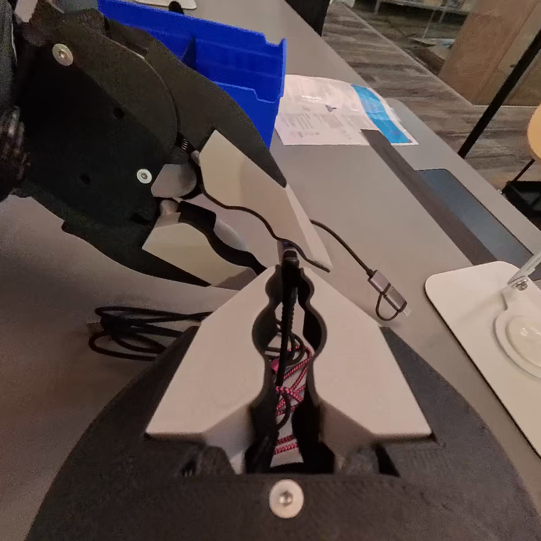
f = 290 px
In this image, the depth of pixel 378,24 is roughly 397.6 cm.
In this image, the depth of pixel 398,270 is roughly 35.5 cm.
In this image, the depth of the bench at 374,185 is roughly 46.8 cm.
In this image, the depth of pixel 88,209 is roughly 13.7 cm.
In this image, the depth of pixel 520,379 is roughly 27.1 cm.
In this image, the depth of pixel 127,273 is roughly 30.7 cm.
